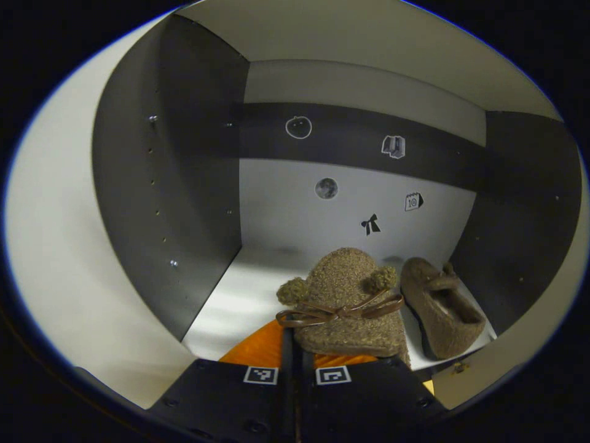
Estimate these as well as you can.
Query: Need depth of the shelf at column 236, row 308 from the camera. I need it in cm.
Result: approximately 25.8 centimetres
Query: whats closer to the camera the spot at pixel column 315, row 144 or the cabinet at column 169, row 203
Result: the cabinet at column 169, row 203
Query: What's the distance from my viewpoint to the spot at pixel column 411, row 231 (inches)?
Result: approximately 14.1 inches
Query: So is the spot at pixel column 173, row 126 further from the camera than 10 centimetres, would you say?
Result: yes
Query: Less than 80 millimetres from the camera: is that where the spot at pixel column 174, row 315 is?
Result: no
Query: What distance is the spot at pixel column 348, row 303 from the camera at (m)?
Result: approximately 0.113 metres
